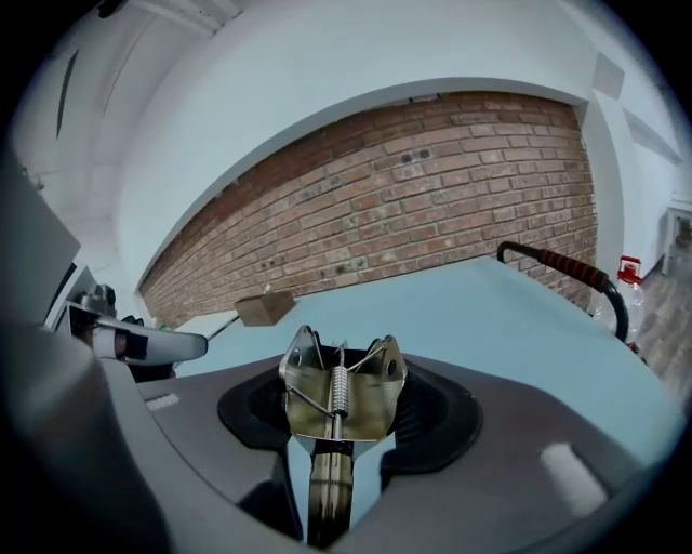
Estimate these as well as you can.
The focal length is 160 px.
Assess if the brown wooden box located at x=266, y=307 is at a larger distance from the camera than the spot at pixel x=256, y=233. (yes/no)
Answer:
No
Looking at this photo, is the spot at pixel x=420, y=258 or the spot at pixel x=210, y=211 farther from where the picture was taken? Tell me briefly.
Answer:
The spot at pixel x=210, y=211, by depth.
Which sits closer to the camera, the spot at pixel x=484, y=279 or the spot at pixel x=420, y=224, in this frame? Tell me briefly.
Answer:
the spot at pixel x=484, y=279
